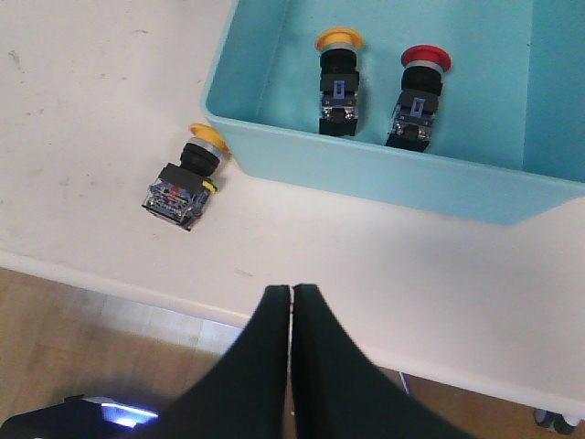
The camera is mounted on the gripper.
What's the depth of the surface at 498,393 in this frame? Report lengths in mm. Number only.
322

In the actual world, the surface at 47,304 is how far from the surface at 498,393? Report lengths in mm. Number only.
1010

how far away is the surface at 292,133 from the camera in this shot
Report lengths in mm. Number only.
269

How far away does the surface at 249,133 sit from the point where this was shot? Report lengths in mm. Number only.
279

